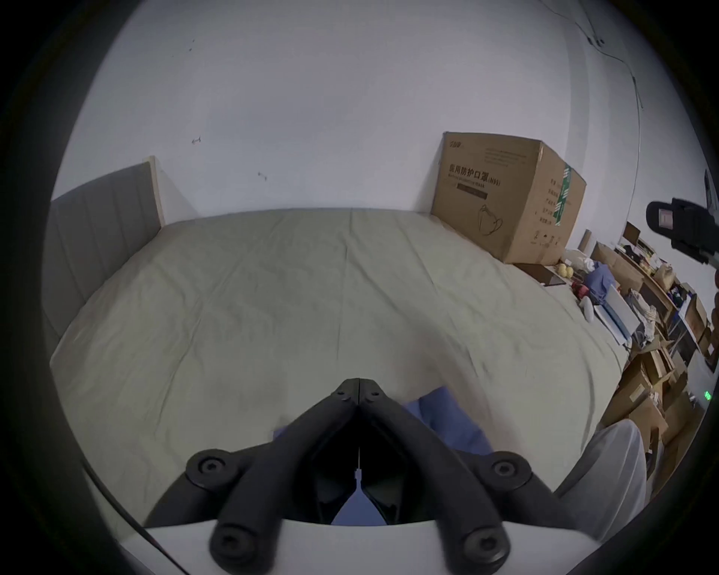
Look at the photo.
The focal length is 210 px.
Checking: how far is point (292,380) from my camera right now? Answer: 0.262 m.
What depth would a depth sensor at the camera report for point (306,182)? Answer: 0.909 m.
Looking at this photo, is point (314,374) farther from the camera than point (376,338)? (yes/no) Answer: No.
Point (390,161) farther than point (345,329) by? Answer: 0.592 m.
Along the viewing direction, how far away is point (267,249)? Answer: 0.566 m.
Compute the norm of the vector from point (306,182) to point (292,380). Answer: 0.917 m.
